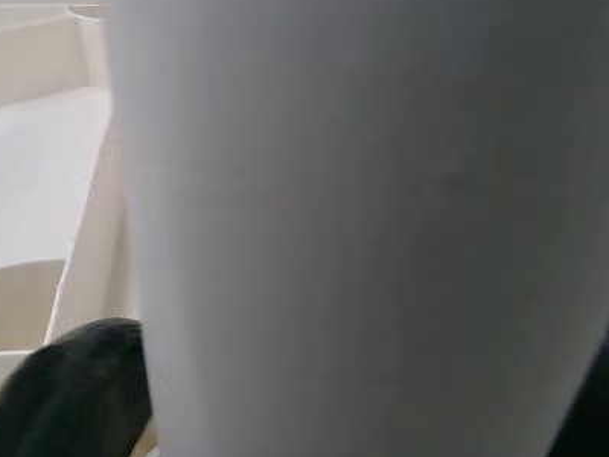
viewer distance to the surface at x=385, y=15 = 0.038 metres
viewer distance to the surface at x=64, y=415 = 0.063 metres
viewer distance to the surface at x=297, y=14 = 0.039 metres
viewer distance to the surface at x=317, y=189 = 0.044 metres
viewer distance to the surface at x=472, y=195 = 0.043 metres
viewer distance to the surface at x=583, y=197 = 0.045 metres
